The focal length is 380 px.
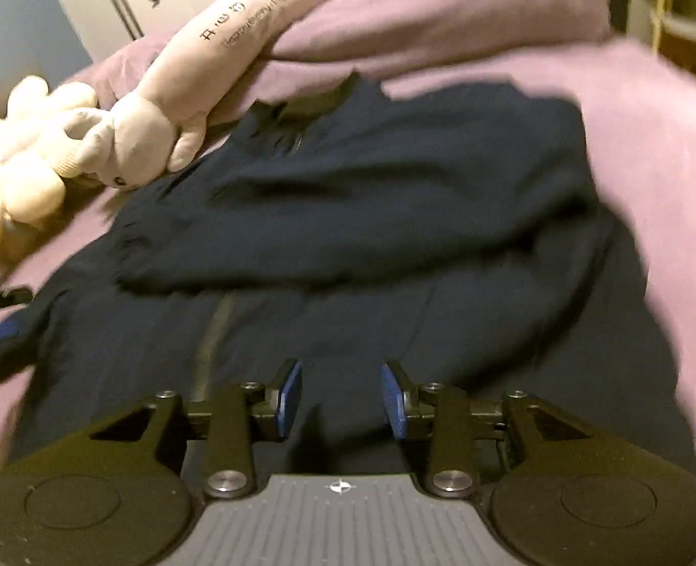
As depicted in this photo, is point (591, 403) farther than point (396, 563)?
Yes

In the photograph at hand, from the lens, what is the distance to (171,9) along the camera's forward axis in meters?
1.58

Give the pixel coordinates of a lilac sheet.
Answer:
(683,219)

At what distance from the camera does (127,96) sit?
52.4 cm

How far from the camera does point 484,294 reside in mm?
174

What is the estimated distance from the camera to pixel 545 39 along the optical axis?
0.41m

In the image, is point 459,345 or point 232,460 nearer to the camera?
point 232,460

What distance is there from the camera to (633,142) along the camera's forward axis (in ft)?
0.83

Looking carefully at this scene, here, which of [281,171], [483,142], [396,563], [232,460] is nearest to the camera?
[396,563]

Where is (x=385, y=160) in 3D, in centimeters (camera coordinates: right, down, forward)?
(2.9, -9.4, 28.1)

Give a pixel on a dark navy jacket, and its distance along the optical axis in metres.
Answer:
(387, 199), 0.274 metres

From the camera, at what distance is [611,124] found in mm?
277

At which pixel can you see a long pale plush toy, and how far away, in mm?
(213, 61), 508 mm

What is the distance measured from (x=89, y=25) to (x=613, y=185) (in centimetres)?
273.8

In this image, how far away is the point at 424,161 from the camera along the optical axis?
0.881 feet

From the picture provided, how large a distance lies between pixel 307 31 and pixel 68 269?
1.621 feet

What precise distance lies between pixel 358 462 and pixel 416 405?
0.06m

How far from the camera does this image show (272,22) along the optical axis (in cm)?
51.3

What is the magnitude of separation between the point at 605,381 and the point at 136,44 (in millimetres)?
1232

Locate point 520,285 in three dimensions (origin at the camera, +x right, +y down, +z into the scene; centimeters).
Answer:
(8.3, 0.1, 17.1)
